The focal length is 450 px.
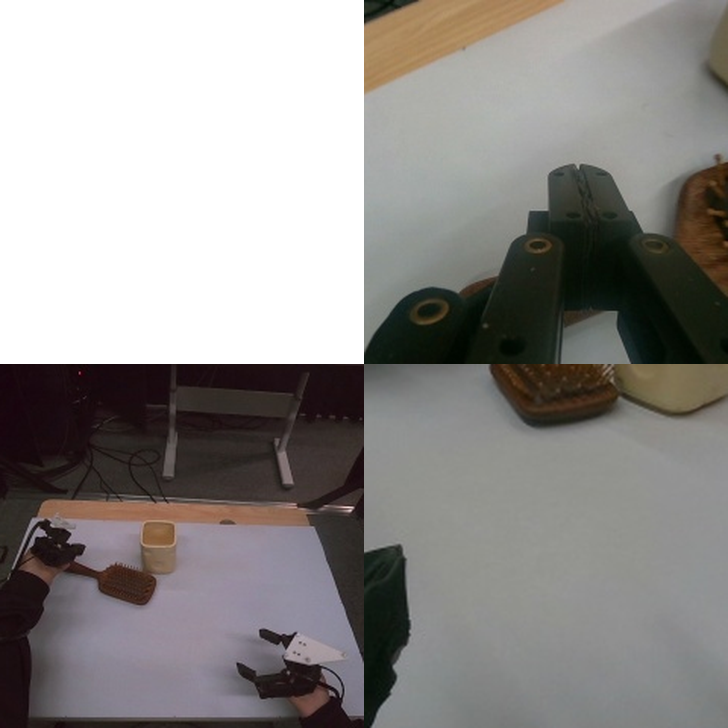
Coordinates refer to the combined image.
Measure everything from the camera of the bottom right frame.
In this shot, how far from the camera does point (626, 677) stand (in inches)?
6.95

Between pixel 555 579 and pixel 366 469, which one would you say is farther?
pixel 366 469

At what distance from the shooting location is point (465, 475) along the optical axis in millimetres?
292

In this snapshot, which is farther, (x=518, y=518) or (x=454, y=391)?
(x=454, y=391)

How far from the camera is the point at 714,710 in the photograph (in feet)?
0.541

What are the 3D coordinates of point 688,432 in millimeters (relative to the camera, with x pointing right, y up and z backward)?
(104, 83, -325)

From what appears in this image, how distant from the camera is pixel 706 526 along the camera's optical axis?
0.804 feet

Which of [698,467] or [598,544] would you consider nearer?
[598,544]

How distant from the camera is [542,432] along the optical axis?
333 millimetres

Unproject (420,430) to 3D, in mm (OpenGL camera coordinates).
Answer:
(-97, 89, -342)

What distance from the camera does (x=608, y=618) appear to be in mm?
199

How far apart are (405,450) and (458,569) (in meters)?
0.135

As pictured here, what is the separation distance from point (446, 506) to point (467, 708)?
0.134 metres

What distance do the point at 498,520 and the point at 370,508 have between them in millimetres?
80

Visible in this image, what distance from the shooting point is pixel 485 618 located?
20.2cm

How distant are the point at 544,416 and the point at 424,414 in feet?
0.344

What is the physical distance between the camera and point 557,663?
18.3cm

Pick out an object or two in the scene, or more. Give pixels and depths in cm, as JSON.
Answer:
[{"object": "hairbrush", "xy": [555, 377], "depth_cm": 33.7}]
